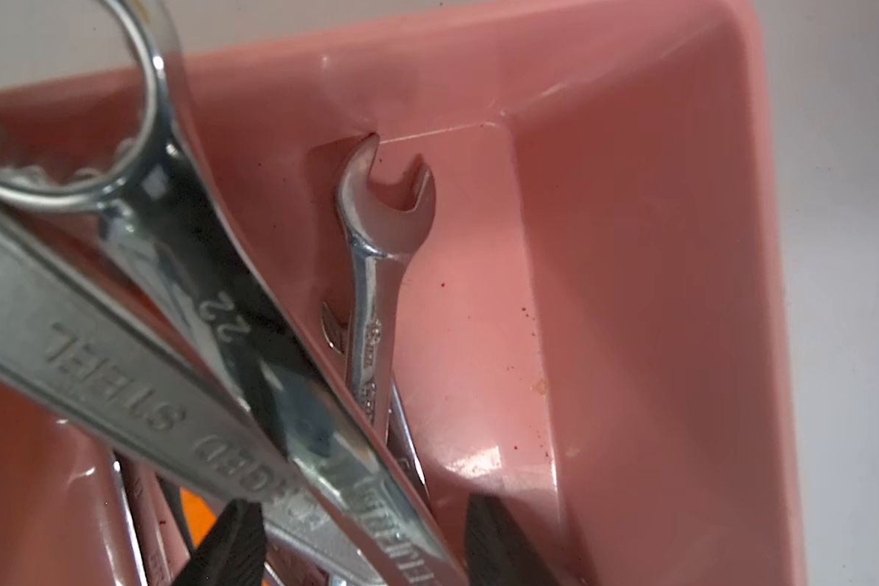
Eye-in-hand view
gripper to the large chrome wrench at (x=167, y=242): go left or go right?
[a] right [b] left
b
